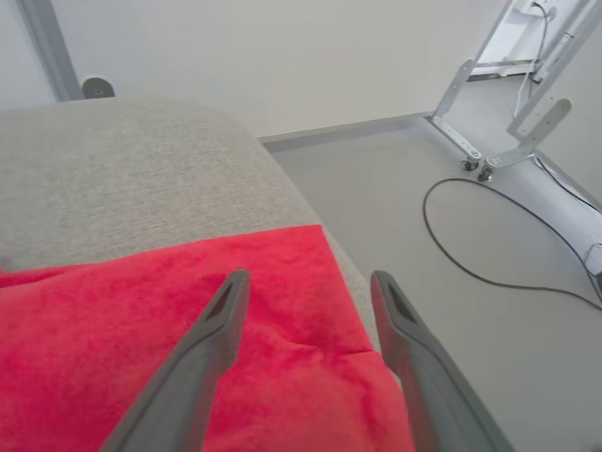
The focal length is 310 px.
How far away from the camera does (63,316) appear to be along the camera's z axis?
139 millimetres

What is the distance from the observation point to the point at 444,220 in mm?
602

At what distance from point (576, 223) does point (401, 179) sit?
0.39 meters

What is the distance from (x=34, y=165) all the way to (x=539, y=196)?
864mm

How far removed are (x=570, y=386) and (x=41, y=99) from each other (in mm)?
830

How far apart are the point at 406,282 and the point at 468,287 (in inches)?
4.21

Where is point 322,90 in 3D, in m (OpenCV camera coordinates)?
(0.045, -0.291, 0.663)

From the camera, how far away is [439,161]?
72.0cm

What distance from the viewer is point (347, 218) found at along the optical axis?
22.53 inches

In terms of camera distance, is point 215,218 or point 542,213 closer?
point 215,218

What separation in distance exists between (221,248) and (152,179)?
10.3cm

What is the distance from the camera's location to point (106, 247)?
0.19 m

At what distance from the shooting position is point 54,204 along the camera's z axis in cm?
20.1

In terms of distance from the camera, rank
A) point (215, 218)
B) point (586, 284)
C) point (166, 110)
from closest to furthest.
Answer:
point (215, 218)
point (166, 110)
point (586, 284)

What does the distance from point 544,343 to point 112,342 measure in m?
0.57

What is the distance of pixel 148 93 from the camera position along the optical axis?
0.48m

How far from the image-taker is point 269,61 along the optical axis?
553 millimetres

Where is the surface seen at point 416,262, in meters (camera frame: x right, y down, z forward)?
(0.198, 0.063, 0.528)

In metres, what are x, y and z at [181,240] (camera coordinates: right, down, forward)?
(-0.077, 0.009, 0.200)

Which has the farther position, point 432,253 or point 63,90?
point 432,253

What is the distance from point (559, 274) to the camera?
54.9 centimetres

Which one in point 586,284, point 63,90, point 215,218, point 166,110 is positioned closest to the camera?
point 215,218

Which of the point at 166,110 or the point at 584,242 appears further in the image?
the point at 584,242
